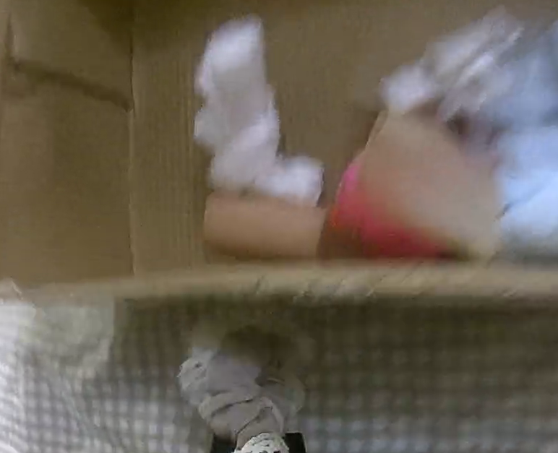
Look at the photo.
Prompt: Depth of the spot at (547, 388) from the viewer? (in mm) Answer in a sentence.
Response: The spot at (547, 388) sits 107 millimeters from the camera.

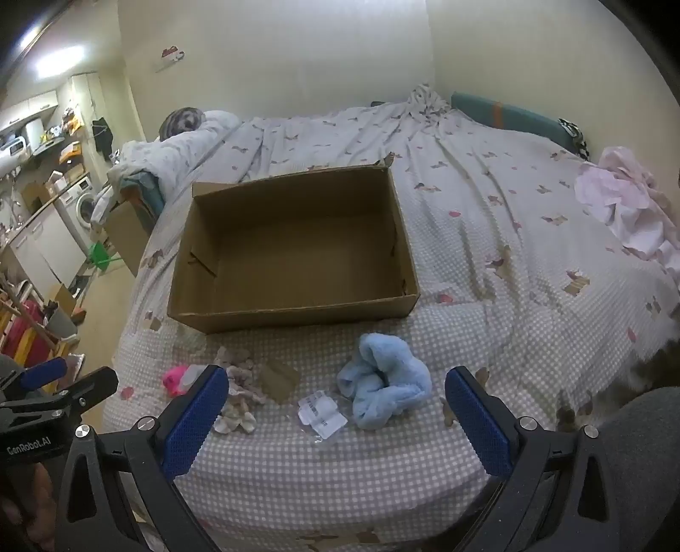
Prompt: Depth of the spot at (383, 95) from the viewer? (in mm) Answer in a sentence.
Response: The spot at (383, 95) sits 1402 millimeters from the camera.

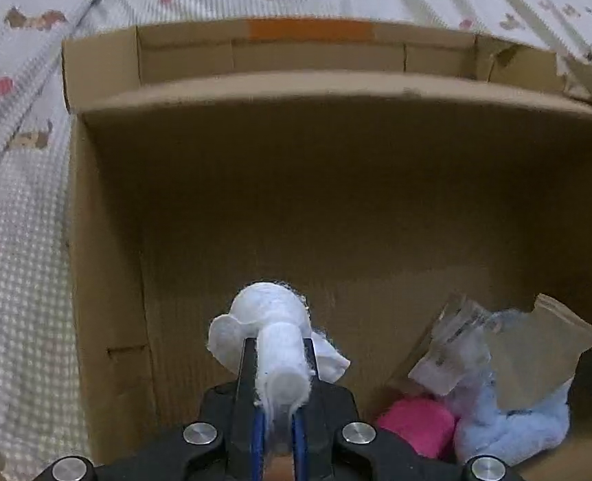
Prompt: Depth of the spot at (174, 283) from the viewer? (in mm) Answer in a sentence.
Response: The spot at (174, 283) sits 225 millimeters from the camera.

